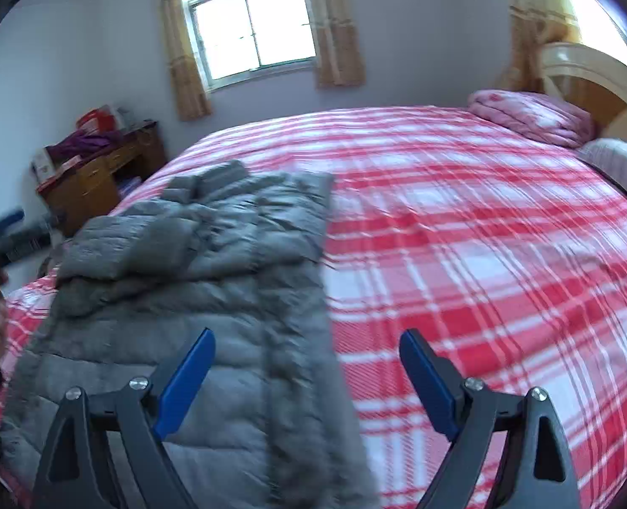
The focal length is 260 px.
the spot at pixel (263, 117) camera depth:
1.91 m.
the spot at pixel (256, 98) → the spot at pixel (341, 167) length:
1.79 m.
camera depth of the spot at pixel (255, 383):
0.17 m.
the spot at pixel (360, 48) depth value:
1.50 m.
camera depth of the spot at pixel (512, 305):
0.18 m.
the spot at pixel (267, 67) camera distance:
1.69 m.
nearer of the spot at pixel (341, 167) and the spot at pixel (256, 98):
The spot at pixel (341, 167).
